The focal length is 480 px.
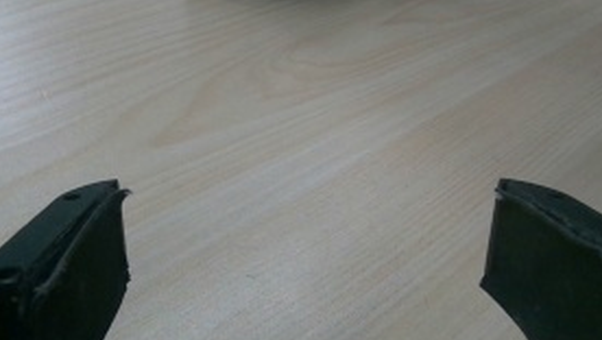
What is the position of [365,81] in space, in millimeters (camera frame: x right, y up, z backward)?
(31, 43, -235)

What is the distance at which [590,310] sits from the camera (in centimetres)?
7.5

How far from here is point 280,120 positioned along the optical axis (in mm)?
207

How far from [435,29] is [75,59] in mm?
196

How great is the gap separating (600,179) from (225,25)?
0.632ft

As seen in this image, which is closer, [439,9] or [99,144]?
[99,144]

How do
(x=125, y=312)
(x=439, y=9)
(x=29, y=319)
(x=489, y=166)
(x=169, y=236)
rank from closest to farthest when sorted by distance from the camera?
(x=29, y=319) < (x=125, y=312) < (x=169, y=236) < (x=489, y=166) < (x=439, y=9)

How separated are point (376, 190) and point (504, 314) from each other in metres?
0.062

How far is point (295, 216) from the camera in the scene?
0.173 metres

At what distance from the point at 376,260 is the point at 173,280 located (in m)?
0.069

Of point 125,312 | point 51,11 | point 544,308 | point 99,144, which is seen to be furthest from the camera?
point 51,11

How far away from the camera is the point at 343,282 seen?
6.22 inches

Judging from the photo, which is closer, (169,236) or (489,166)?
(169,236)

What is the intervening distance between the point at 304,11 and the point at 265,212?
0.147 m

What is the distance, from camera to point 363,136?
0.208 meters

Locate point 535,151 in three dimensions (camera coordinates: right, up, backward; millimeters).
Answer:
(104, 8, -218)

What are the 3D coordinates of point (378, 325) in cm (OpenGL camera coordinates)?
(2.4, -4.9, -14.9)

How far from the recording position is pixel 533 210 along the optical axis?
0.087 metres

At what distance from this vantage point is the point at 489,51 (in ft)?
0.891

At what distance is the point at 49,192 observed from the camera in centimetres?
16.2

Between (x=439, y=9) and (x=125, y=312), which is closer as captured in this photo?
(x=125, y=312)

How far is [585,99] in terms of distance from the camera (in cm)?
25.3

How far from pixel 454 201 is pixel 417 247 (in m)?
0.030
